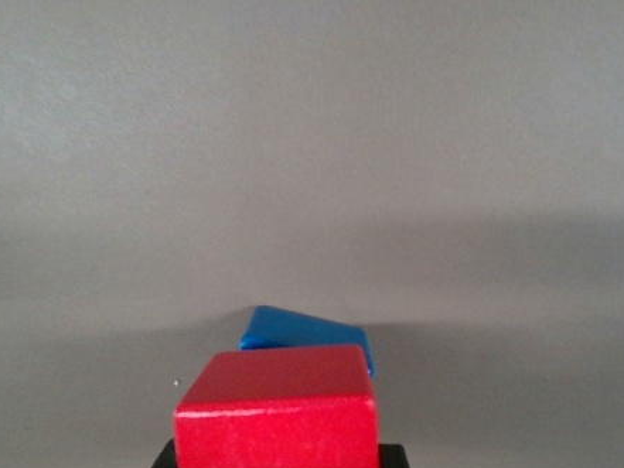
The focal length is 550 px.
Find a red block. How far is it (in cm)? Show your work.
Position in the image: (279, 427)
Endpoints: (178, 467), (378, 455)
Apparent size = sqrt((378 - 178)^2 + (467 - 455)^2) = 200 px
True size ≈ 5.0 cm
Distance from the camera = focal length * true size / apparent size = 550 * 5.0 / 200 = 13.8 cm
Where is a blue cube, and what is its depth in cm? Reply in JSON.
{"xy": [307, 332], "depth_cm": 22.5}
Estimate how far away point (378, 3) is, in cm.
21.7
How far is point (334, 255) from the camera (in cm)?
23.6
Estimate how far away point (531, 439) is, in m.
0.252
